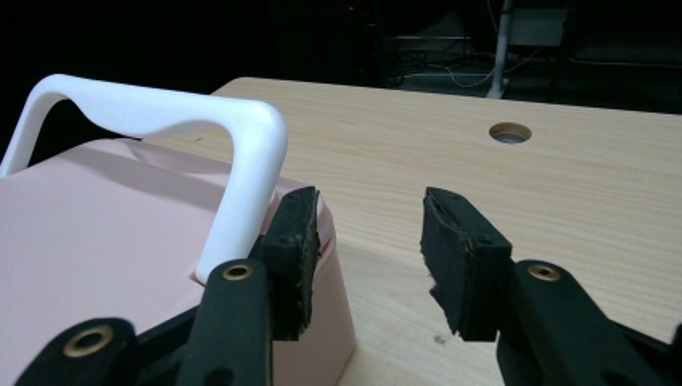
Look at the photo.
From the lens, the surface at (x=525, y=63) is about 1839mm away.
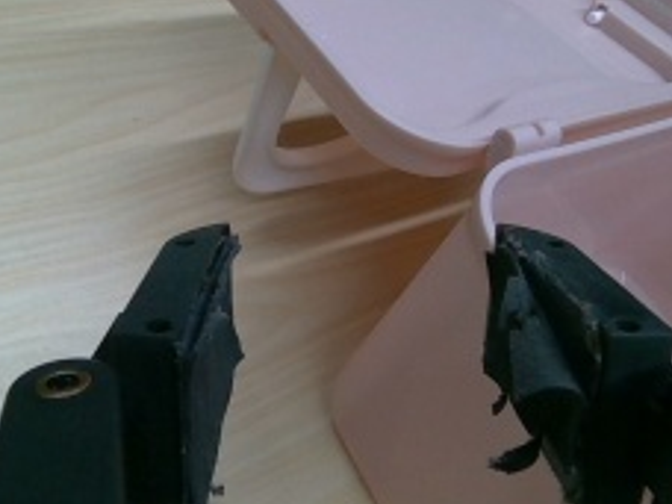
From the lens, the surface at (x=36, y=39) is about 307mm away.
